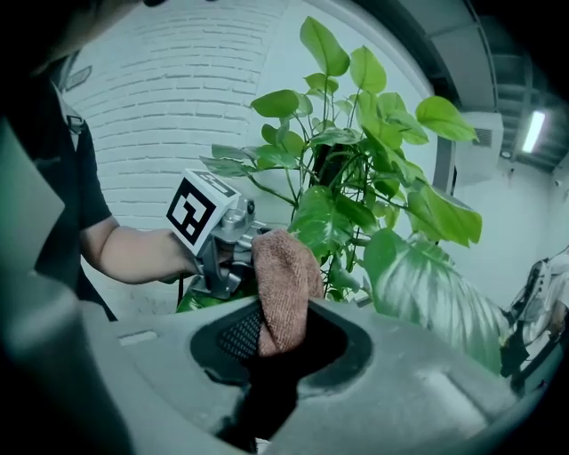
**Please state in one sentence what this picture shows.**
A fisheye view from a gripper shows a brown cloth hanging in front of a leafy green plant, while a person beside it holds a device bearing a black-and-white square marker.

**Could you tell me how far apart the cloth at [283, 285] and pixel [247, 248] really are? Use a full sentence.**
Pixel [247, 248] lies at a distance from the cloth at [283, 285] of about 0.064 m.

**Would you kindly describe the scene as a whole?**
The wide-angle view, darkened at its corners, looks over a grey gripper towards a brown cloth and a tall potted-style plant with broad green leaves. On the left, a person in a dark short-sleeved top extends an arm towards a metallic device carrying a black-and-white marker. A pale brick wall stands behind them, and a lit ceiling lamp is visible on the right.

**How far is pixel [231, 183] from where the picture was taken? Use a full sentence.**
The distance from the camera to pixel [231, 183] comes out to 0.540 m.

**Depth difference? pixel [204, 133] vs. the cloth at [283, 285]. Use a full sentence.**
The additional distance from the camera to pixel [204, 133], beyond the cloth at [283, 285], is 0.344 m.

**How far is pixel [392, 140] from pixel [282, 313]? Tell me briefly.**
As the crow flies, pixel [392, 140] to pixel [282, 313] is 0.270 m.

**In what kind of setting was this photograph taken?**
An indoor room with white brick walls.

